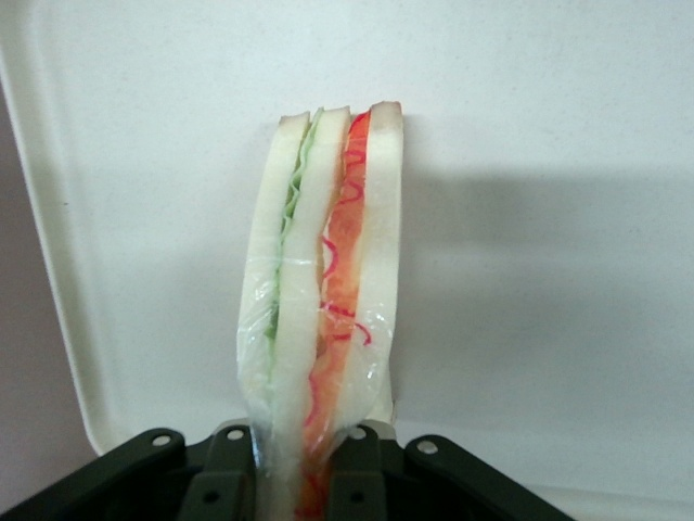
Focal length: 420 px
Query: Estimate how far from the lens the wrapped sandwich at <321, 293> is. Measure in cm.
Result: 12 centimeters
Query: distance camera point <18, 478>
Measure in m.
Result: 0.28 meters
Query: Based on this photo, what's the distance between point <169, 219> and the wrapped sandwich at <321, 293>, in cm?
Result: 12 centimeters
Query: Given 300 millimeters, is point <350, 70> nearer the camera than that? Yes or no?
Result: yes
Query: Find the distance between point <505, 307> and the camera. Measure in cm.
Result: 19 centimeters
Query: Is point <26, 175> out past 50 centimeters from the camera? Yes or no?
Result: no
